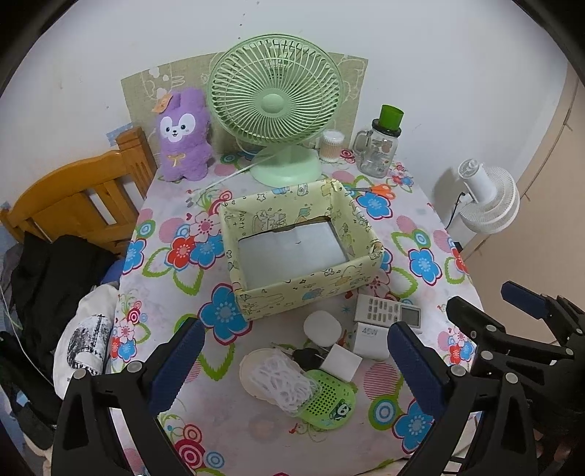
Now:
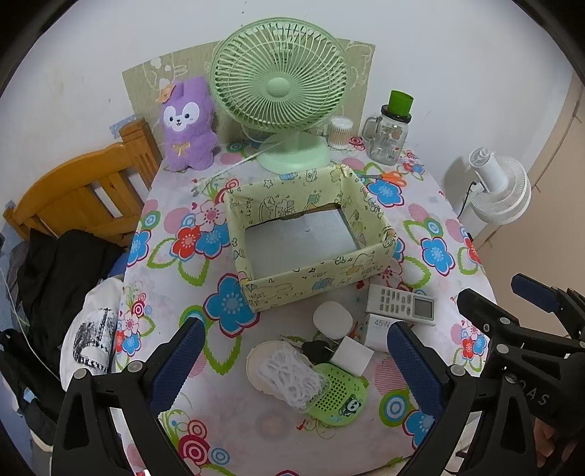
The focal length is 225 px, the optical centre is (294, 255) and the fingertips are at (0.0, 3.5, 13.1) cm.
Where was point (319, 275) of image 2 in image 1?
[309, 286]
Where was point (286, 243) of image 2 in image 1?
[278, 254]
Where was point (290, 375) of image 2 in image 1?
[282, 381]
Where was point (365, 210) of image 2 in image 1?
[353, 223]
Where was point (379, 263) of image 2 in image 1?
[367, 274]
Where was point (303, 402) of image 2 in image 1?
[295, 406]
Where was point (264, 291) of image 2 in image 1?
[257, 301]
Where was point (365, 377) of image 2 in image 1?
[354, 383]
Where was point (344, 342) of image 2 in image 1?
[333, 349]
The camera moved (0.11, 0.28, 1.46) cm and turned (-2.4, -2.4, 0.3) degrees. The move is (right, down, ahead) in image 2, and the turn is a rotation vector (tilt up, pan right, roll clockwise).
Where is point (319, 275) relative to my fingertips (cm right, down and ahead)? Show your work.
Same point in image 1: (309, 286)
Lens distortion: small
Corrected for the turn = (309, 286) rotated by (2.4, 2.4, -0.3) degrees = (319, 276)
Shift in y = 276 - 275 = 1 px, too small to triangulate
Depth by eye ≈ 25.5 cm
Right of the camera = (x - centre x) · depth / focal length = (319 - 294) · 25.5 / 225 = 2.8 cm
Down from the camera = (y - centre y) · depth / focal length = (275 - 255) · 25.5 / 225 = 2.3 cm
From the fingertips = (right, down, depth) - fingertips = (2.8, 2.3, 25.5) - (0.0, 3.5, 13.1) = (2.8, -1.2, 12.4) cm
Between the fingers? no
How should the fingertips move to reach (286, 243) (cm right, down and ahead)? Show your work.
Same point in image 1: (278, 254)
Lens distortion: small
Corrected for the turn = (278, 254) rotated by (2.4, 2.4, -0.3) degrees = (287, 245)
Shift in y = 245 - 243 = 2 px, too small to triangulate
Depth by eye ≈ 36.4 cm
Right of the camera = (x - centre x) · depth / focal length = (286 - 294) · 36.4 / 225 = -1.3 cm
Down from the camera = (y - centre y) · depth / focal length = (243 - 255) · 36.4 / 225 = -1.9 cm
From the fingertips = (right, down, depth) - fingertips = (-1.3, -1.9, 36.4) - (0.0, 3.5, 13.1) = (-1.3, -5.4, 23.3) cm
Between the fingers? no
